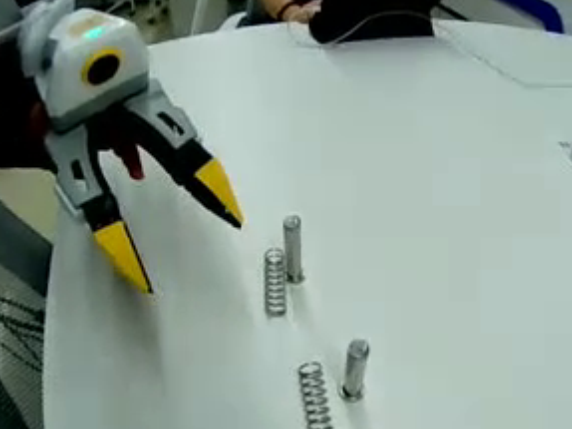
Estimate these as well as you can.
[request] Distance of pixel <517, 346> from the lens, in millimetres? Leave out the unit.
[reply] 259
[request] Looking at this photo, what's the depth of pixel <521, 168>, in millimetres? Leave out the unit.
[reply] 413
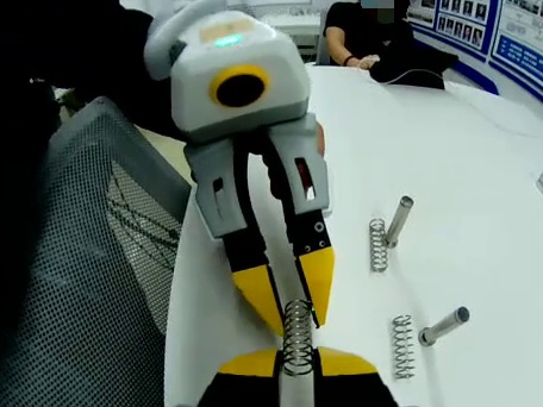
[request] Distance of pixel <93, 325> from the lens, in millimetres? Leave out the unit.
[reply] 149
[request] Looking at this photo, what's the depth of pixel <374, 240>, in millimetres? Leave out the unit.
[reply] 220
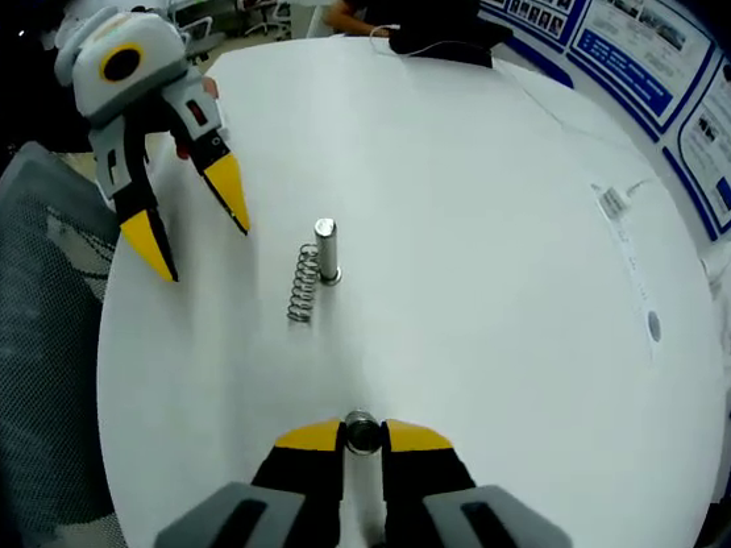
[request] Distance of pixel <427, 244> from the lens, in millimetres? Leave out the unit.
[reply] 211
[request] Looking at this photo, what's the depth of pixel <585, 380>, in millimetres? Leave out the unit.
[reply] 170
